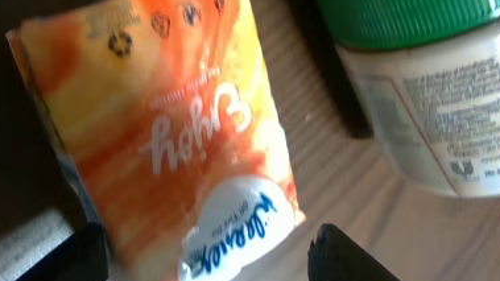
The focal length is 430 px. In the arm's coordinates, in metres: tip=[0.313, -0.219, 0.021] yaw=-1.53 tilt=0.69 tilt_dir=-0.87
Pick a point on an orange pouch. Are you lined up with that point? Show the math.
Orange pouch: pixel (141, 63)
Spot straight below the gripper: (198, 245)
Gap right in the picture: about -0.013 m
Gap up in the picture: about 0.041 m
Picture right, in the arm's axes = (cos(yaw), sin(yaw)) = (cos(-1.53), sin(-1.53)) = (0.041, -0.999)
Picture up, in the arm's axes = (-sin(yaw), cos(yaw)) = (0.999, 0.041)
Move = gap right * picture right + gap up * picture up = -0.013 * (0.041, -0.999) + 0.041 * (0.999, 0.041) = (0.040, 0.015) m
Target = tip + move = (0.313, -0.219) + (0.040, 0.015) = (0.353, -0.204) m
Length of the move = sqrt(0.040^2 + 0.015^2) = 0.043 m
Lined up (within 0.02 m)? 0.043 >= 0.02, so no
